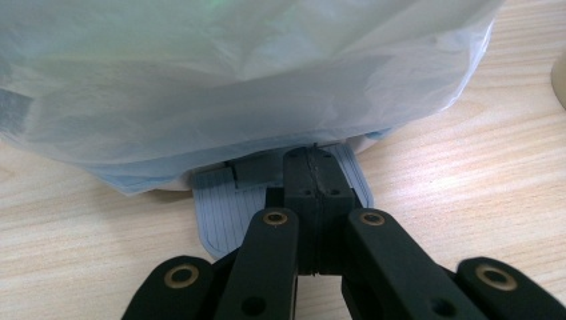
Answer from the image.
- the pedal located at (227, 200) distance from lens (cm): 10.2
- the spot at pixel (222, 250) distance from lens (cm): 9.2
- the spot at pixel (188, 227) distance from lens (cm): 11.7
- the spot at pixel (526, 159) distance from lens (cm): 14.0
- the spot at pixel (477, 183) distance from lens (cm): 13.2
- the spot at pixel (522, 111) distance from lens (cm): 15.9
